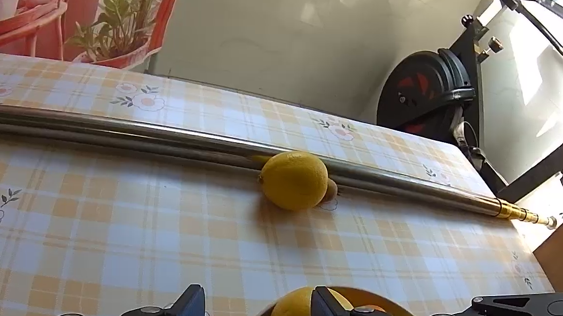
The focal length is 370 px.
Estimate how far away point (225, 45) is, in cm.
132.9
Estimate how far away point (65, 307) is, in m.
0.208
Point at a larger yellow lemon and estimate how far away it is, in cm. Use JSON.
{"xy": [293, 178], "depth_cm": 31.4}
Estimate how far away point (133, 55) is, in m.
0.990
